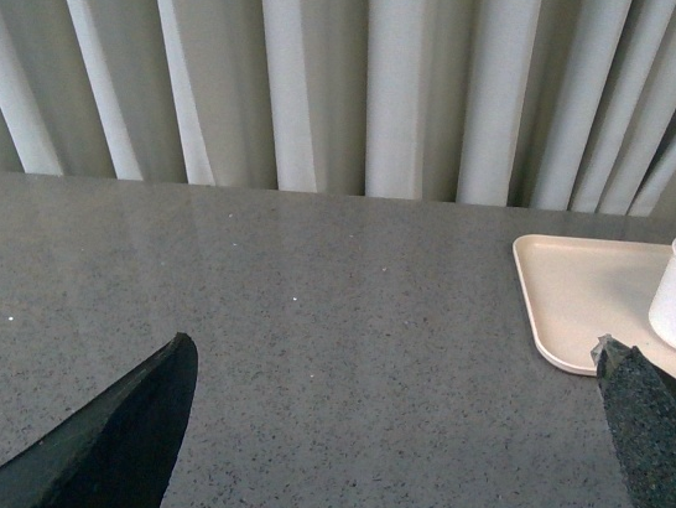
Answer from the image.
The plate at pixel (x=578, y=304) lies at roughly 50 cm from the camera.
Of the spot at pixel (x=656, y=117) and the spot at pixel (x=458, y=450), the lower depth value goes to the spot at pixel (x=458, y=450).
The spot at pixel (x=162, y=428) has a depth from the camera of 9 cm.
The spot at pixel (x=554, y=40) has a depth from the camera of 58 cm.
